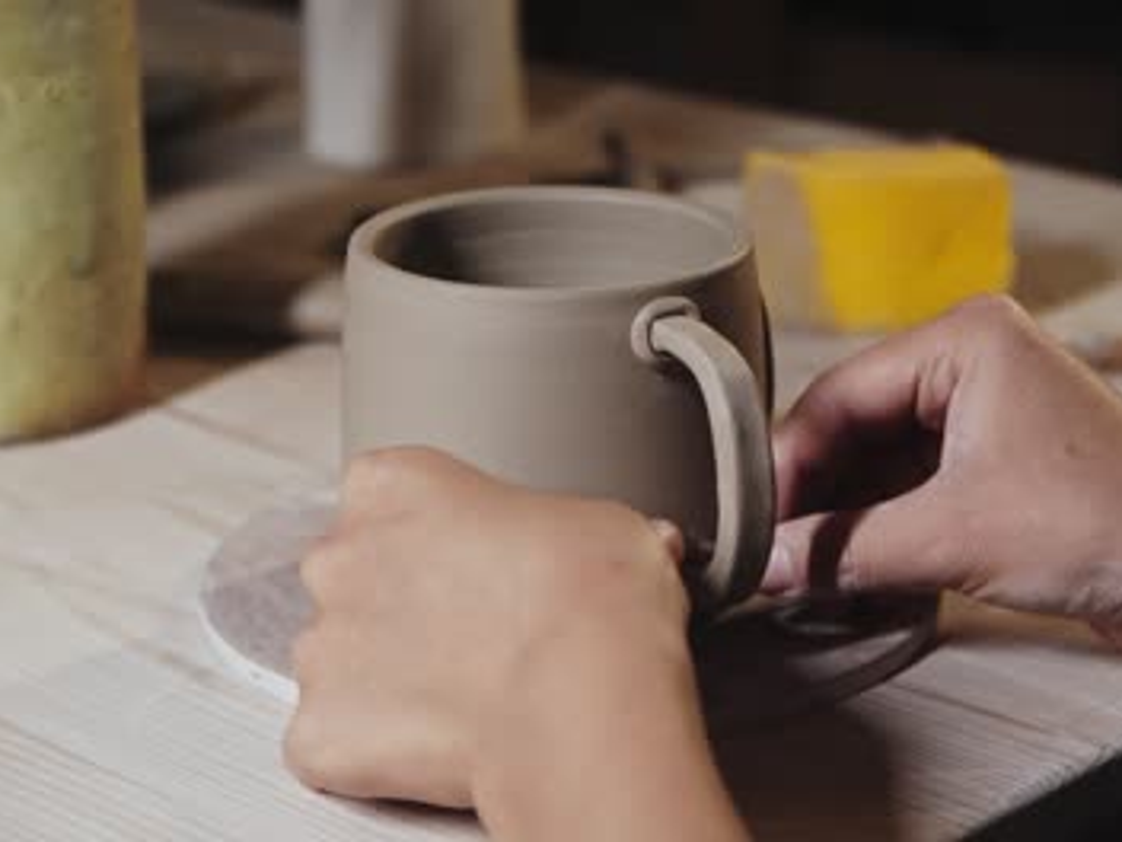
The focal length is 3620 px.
[request] what length is the round plaster disc at [725, 649]
[inches] Digits only.
[reply] 6.6
[request] How much length does the mug rim at [543, 192] have, in inches? Digits only.
[reply] 3.7
[request] How big is the unfired clay mug at [575, 355] along its longest side, in inches? Digits only.
[reply] 4.1
[request] What's the depth of the mug rim at [543, 192] in this frame, in inches? Digits only.
[reply] 34.3
[request] Please tell me how long the mug handle at [728, 444] is. [inches] Digits only.
[reply] 2.6
[request] Tell me how far it is between the mug rim at [543, 192] and the round plaster disc at [725, 649]. [inches] Digits only.
[reply] 4.7
